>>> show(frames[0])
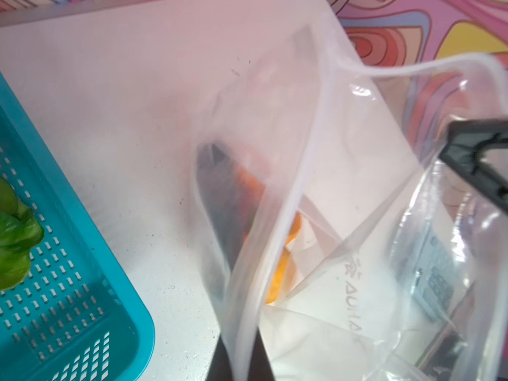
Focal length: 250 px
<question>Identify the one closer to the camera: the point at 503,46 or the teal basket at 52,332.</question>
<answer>Pretty sure it's the teal basket at 52,332.</answer>
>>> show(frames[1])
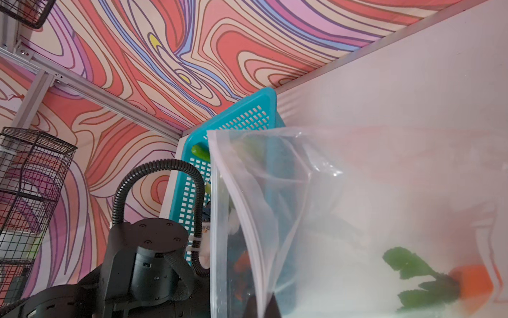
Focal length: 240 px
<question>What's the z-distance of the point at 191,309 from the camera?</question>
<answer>The depth is 255 millimeters.</answer>
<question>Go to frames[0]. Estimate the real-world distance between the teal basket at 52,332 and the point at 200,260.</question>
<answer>approx 173 millimeters</answer>
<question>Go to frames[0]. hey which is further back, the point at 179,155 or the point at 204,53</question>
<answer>The point at 204,53 is further away.</answer>
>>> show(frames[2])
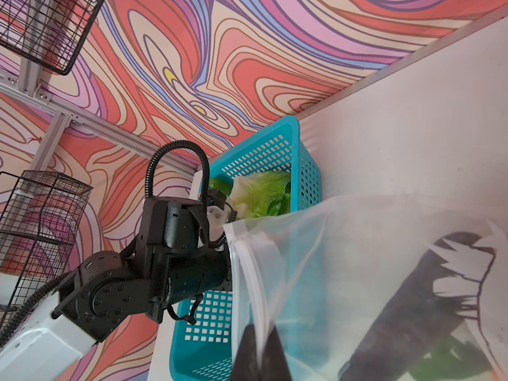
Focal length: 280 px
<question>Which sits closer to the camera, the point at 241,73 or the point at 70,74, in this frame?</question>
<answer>the point at 241,73</answer>
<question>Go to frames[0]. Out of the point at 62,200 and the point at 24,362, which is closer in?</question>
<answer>The point at 62,200, by the look of it.</answer>
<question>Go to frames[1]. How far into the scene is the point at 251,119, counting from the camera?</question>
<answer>Its depth is about 455 millimeters.</answer>
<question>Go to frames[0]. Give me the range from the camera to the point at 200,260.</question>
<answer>It's 338 millimeters away.</answer>
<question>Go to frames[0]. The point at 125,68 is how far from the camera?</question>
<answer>Roughly 354 millimeters.</answer>
